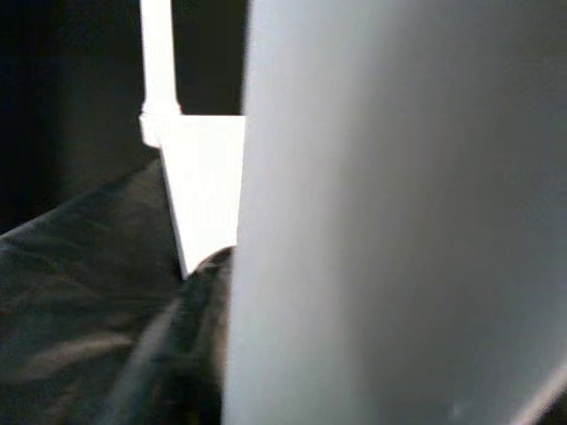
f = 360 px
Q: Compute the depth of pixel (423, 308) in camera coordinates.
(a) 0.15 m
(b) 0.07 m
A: b
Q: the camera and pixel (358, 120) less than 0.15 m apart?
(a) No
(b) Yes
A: b
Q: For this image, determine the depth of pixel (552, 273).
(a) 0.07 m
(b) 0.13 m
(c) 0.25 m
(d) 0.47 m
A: a
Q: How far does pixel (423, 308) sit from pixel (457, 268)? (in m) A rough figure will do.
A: 0.01 m
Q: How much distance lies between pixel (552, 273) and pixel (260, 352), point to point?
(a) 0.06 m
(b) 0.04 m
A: a
